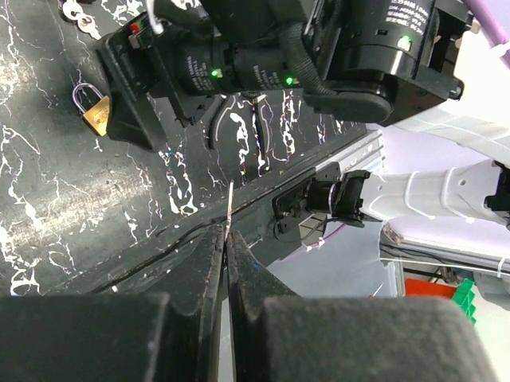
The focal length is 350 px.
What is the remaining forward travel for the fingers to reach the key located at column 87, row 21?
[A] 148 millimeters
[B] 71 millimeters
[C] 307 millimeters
[C]
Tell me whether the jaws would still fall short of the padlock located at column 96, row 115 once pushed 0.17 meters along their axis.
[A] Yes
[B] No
[A]
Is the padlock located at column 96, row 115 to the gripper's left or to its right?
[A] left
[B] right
[A]
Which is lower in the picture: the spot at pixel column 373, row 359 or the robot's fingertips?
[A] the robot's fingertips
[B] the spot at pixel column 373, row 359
[B]
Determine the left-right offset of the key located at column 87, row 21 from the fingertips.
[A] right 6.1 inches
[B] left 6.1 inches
[B]
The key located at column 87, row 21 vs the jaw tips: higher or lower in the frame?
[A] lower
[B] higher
[B]
